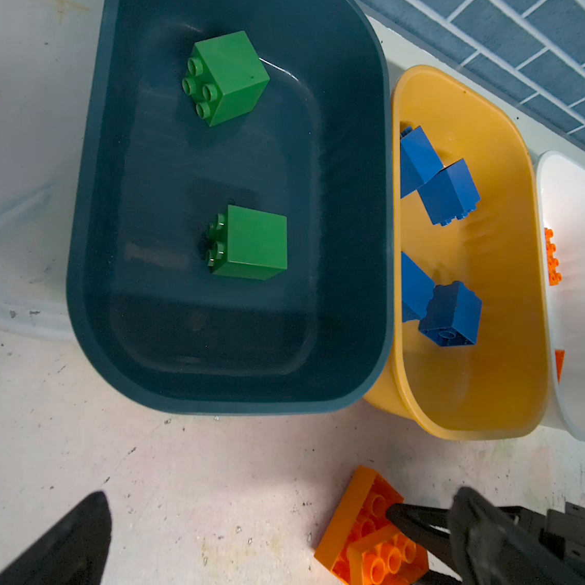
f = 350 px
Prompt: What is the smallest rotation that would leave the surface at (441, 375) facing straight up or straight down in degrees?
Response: about 7°

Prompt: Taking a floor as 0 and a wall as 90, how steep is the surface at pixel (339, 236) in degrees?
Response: about 82°

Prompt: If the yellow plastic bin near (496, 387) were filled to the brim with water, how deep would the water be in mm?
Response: about 64 mm

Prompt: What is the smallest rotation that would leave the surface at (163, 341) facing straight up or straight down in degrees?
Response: about 2°

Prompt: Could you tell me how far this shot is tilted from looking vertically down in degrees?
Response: about 31°

